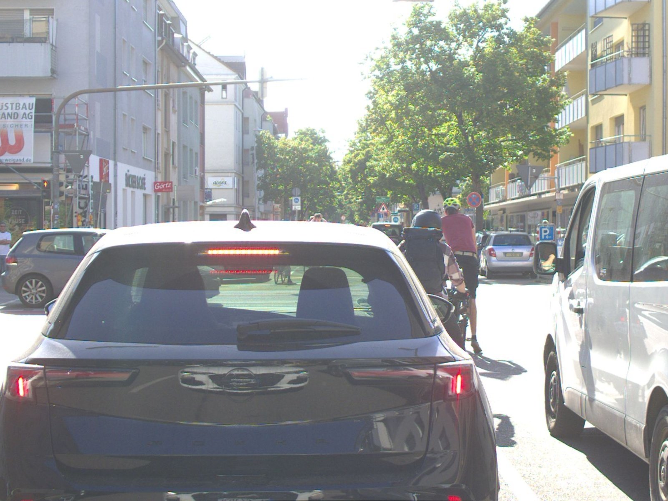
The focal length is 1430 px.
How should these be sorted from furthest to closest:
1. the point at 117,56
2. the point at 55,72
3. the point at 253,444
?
the point at 117,56 → the point at 55,72 → the point at 253,444

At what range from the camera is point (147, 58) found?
57347 mm

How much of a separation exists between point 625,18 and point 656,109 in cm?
558

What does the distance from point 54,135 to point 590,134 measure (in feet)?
101

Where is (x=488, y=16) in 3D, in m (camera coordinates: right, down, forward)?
(6.12, -9.22, 56.73)

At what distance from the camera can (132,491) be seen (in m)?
4.51

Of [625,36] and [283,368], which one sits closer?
[283,368]

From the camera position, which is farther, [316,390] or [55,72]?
[55,72]

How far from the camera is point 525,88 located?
174ft

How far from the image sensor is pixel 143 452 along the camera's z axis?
4535mm

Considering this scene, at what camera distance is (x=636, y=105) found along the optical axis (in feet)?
170

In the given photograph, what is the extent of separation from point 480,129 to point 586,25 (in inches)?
601

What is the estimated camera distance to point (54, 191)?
44631 millimetres

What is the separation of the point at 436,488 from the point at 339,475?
332mm

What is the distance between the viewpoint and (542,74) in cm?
5673

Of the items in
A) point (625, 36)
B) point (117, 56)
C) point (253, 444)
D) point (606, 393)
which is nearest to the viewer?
point (253, 444)

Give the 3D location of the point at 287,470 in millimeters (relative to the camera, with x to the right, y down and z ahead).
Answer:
(-146, 683, 4464)

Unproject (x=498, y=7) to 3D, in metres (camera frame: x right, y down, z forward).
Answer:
(6.44, -9.46, 56.01)

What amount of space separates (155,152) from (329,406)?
54977 millimetres

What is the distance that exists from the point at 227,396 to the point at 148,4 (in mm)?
54263

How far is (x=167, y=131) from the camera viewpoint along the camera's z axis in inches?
2472

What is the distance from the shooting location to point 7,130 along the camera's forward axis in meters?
44.5

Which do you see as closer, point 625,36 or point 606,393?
point 606,393
